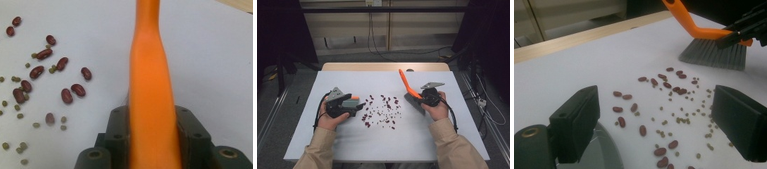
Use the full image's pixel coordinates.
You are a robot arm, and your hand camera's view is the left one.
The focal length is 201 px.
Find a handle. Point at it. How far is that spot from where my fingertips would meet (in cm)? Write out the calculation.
Where the fingertips would meet: at (146, 125), depth: about 11.2 cm
Handle: at (152, 115), depth: about 8.7 cm
Forward = object depth - fingertip depth = 8.7 - 11.2 = -2.5 cm
Right of the fingertips: about 0.1 cm
Down from the fingertips: about -0.6 cm
Total distance = sqrt(forward^2 + right^2 + down^2) = sqrt((-2.5)^2 + 0.1^2 + (-0.6)^2) = 2.6 cm
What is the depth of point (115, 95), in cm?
18.2
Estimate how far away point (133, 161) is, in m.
0.080
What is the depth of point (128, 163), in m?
0.080
